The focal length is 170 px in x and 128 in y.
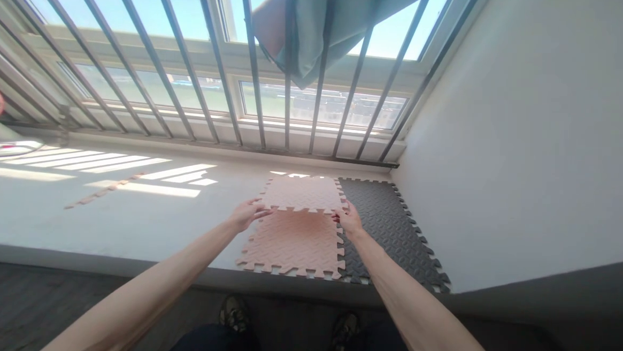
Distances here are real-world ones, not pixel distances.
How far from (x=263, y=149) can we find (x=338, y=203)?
22.75 inches

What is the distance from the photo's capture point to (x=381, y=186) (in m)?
0.830

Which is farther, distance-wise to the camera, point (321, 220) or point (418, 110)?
point (418, 110)

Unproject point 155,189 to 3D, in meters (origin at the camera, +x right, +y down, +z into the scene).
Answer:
(-0.650, 0.078, 0.697)

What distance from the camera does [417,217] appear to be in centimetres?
63.8

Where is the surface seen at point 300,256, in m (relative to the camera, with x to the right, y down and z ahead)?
(-0.030, 0.310, 0.469)

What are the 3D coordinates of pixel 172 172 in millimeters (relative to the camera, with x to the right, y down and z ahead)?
(-681, -15, 820)

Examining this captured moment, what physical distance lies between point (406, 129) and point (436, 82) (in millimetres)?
244

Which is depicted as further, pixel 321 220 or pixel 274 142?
pixel 274 142

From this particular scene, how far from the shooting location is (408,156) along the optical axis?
787 mm

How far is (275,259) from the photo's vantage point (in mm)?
457

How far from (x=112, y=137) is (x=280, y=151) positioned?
907 mm

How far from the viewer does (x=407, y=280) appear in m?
0.270

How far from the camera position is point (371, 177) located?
89.7cm

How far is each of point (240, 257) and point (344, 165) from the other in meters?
0.764

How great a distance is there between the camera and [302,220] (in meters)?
0.604

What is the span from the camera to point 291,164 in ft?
3.168

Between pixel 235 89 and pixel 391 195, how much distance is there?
98.8 cm

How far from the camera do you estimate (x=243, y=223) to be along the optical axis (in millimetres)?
394

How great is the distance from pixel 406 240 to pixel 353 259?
0.221m
